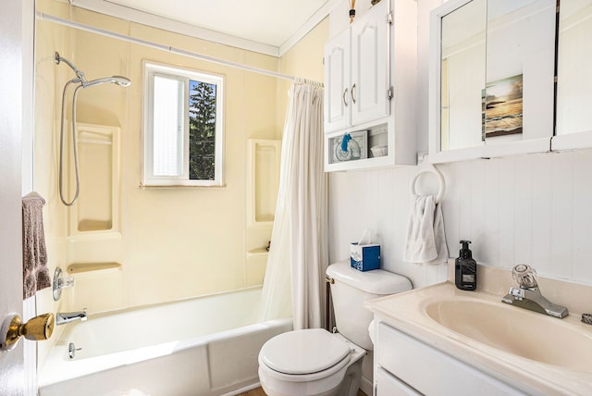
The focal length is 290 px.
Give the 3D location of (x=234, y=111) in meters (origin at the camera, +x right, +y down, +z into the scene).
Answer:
(-0.55, -0.78, 2.63)

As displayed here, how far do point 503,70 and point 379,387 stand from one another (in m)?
1.19

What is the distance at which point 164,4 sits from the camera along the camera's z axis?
7.10ft

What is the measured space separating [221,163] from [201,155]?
187mm

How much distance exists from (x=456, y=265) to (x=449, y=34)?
943mm

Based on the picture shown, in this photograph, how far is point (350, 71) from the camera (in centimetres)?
162

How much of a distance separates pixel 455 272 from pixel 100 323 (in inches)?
86.9

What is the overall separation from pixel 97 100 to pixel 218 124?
0.89m

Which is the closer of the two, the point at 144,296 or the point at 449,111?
the point at 449,111

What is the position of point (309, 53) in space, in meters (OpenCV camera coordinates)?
(0.11, -1.17, 2.37)

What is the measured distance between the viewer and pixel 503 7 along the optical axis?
1.03 metres

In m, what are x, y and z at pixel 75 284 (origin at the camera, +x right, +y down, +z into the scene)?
(-1.56, 0.61, 2.07)

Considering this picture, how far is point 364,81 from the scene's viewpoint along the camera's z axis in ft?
4.97

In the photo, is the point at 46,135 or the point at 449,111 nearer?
the point at 449,111

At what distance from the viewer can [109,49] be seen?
85.0 inches

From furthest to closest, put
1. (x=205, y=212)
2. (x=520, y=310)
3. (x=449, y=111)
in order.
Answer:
(x=205, y=212), (x=449, y=111), (x=520, y=310)

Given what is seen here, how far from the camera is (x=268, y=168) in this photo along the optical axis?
2777mm

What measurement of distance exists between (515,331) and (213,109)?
2524 mm

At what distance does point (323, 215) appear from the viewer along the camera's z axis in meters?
2.04

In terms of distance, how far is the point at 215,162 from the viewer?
103 inches

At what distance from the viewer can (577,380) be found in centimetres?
62

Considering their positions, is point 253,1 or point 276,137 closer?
point 253,1

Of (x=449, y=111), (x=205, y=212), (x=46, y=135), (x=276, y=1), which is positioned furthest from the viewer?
(x=205, y=212)
